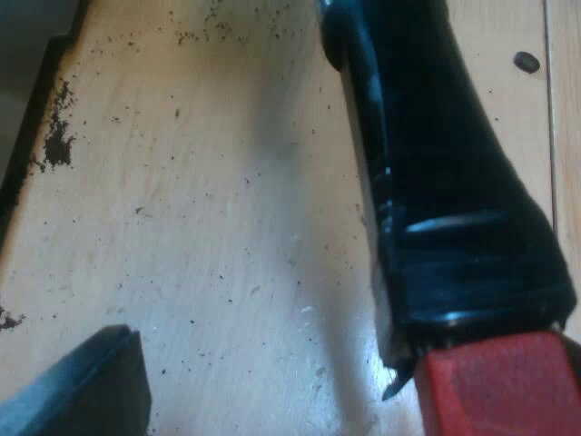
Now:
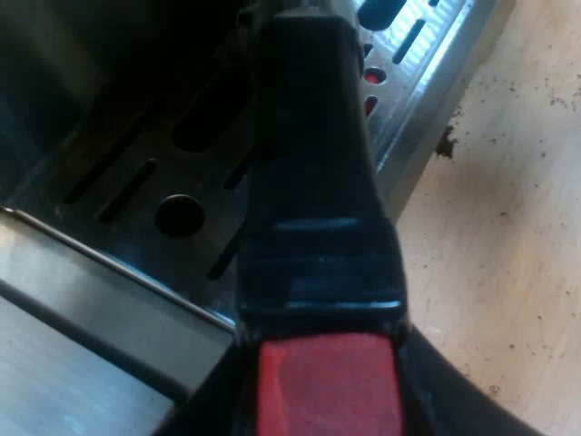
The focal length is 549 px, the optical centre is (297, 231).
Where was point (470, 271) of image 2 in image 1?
[109, 299]
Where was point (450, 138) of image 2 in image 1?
[65, 138]
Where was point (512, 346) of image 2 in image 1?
[166, 371]
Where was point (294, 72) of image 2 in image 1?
moved
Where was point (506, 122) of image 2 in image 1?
[128, 90]
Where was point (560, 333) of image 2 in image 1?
[218, 332]
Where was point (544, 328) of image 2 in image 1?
[199, 333]
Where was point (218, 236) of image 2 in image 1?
out of view
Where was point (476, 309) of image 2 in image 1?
hidden
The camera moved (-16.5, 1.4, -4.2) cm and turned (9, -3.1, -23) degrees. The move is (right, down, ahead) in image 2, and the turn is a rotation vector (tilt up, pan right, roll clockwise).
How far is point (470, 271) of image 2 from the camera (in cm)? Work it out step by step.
In image 1: (109, 299)
Lens distortion: small
Corrected for the turn = (109, 299) rotated by (-9, 3.1, 23) degrees = (109, 310)
Disparity in x = 109 - 470 = -361 px
Pixels from centre = 109 - 297 = -188 px
Depth = (focal length * move right - pixels from centre * move ahead) / disparity = (549 * (-16.5) - (-188) * (-4.2)) / (-361) = (-9058.5 - 789.6) / (-361) = -9848.1 / (-361) = 27.3 cm
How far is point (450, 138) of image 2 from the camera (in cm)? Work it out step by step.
In image 1: (65, 138)
Lens distortion: small
Corrected for the turn = (65, 138) rotated by (-9, 3.1, 23) degrees = (139, 150)
Disparity in x = 139 - 450 = -311 px
Pixels from centre = 139 - 297 = -158 px
Depth = (focal length * move right - pixels from centre * move ahead) / disparity = (549 * (-16.5) - (-158) * (-4.2)) / (-311) = (-9058.5 - 663.6) / (-311) = -9722.1 / (-311) = 31.3 cm
